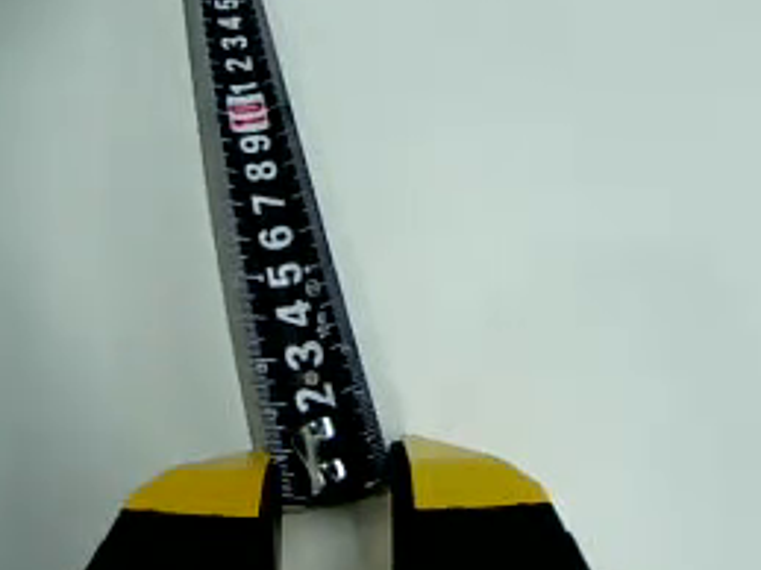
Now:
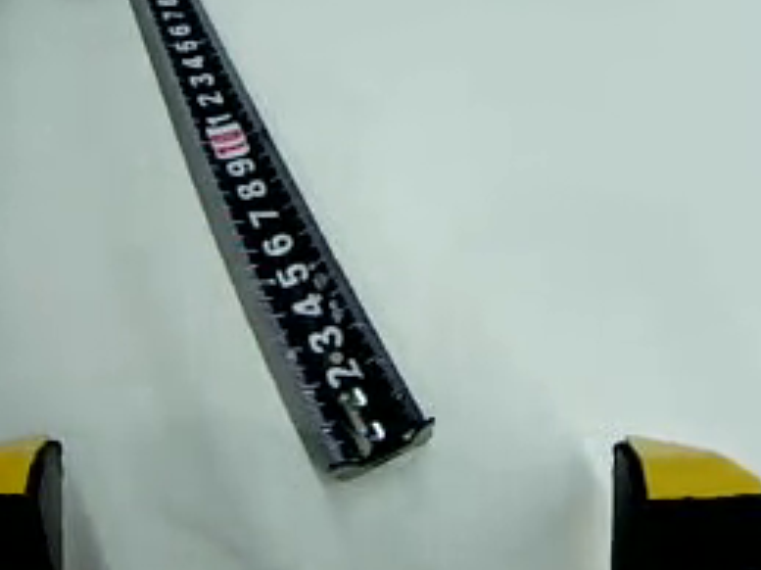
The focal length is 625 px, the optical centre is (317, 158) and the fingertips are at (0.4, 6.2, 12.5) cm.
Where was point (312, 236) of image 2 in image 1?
[315, 235]
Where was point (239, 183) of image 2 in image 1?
[249, 161]
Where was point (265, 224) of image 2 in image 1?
[268, 212]
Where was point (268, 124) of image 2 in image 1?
[294, 102]
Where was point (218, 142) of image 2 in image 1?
[237, 113]
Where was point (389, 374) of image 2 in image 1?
[364, 410]
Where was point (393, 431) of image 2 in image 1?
[354, 474]
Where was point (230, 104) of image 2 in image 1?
[259, 72]
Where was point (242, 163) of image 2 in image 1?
[257, 139]
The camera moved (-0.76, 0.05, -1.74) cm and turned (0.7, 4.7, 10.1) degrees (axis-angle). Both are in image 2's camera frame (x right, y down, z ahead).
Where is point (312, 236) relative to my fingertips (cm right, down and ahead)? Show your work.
Same point in image 1: (315, 235)
Lens distortion: small
Corrected for the turn = (315, 235) rotated by (-0.7, -4.7, -10.1) degrees = (278, 247)
Shift in x = 278 - 312 = -34 px
Pixels from centre = 278 - 317 = -39 px
Depth = (focal length * move right - pixels from centre * move ahead) / shift = (625 * (-0.76) - (-39) * (-1.74)) / (-34) = (-475 - 67.86) / (-34) = -542.86 / (-34) = 16.0 cm
Right of the camera = (x - centre x) * depth / focal length = (312 - 317) * 16.0 / 625 = -0.1 cm
Down from the camera = (y - centre y) * depth / focal length = (236 - 158) * 16.0 / 625 = 2.0 cm
Offset = (right, down, depth) - fingertips = (-0.1, 2.0, 16.0) - (0.4, 6.2, 12.5) = (-0.5, -4.2, 3.5) cm
If I closed now, would that point be between the fingertips? no
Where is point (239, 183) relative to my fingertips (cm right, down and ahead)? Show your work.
Same point in image 1: (249, 161)
Lens distortion: small
Corrected for the turn = (249, 161) rotated by (-0.7, -4.7, -10.1) degrees = (199, 185)
Shift in x = 199 - 239 = -40 px
Pixels from centre = 199 - 317 = -118 px
Depth = (focal length * move right - pixels from centre * move ahead) / shift = (625 * (-0.76) - (-118) * (-1.74)) / (-40) = (-475 - 205.32) / (-40) = -680.32 / (-40) = 17.0 cm
Right of the camera = (x - centre x) * depth / focal length = (239 - 317) * 17.0 / 625 = -2.1 cm
Down from the camera = (y - centre y) * depth / focal length = (183 - 158) * 17.0 / 625 = 0.7 cm
Offset = (right, down, depth) - fingertips = (-2.1, 0.7, 17.0) - (0.4, 6.2, 12.5) = (-2.5, -5.5, 4.5) cm
If I closed now, would that point be between the fingertips? no
